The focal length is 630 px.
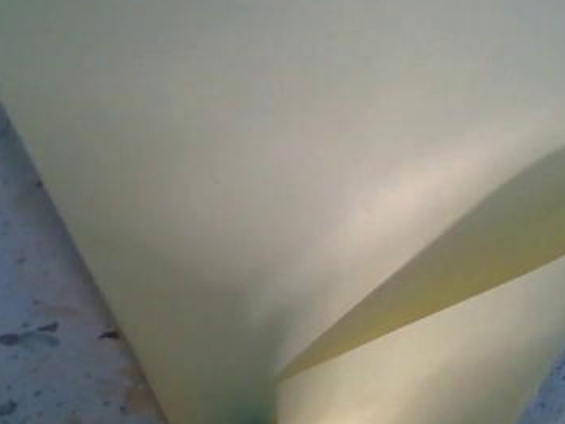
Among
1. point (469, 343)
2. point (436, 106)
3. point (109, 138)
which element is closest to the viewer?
point (109, 138)

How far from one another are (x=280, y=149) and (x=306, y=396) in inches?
1.56

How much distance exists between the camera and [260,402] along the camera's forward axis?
0.088m

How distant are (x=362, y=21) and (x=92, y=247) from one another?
0.131 feet

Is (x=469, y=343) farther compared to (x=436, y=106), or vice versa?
(x=469, y=343)

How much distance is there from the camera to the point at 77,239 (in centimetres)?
6.4

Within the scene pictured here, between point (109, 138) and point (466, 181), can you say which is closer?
point (109, 138)

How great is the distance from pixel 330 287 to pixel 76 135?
0.042 m

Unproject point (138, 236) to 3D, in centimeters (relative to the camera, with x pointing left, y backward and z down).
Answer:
(1.6, -6.8, 0.3)

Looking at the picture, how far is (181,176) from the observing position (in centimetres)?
6.8

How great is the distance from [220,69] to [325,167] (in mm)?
20

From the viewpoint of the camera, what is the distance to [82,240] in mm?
64

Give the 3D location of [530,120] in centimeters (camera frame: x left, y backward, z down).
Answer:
(-3.8, -9.7, -1.4)

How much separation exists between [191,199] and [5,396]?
0.030 metres

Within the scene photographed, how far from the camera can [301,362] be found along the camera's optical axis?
90 mm

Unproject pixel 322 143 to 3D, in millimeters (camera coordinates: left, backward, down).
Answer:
(-5, -77, -8)

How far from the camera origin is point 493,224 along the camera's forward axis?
0.335ft

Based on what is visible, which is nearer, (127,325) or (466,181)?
(127,325)

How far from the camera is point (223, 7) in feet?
0.208

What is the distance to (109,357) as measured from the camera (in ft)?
0.235

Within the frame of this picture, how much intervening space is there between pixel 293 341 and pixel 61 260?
1.43 inches

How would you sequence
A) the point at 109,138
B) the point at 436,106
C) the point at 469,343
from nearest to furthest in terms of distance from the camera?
the point at 109,138
the point at 436,106
the point at 469,343

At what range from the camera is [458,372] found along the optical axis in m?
0.113
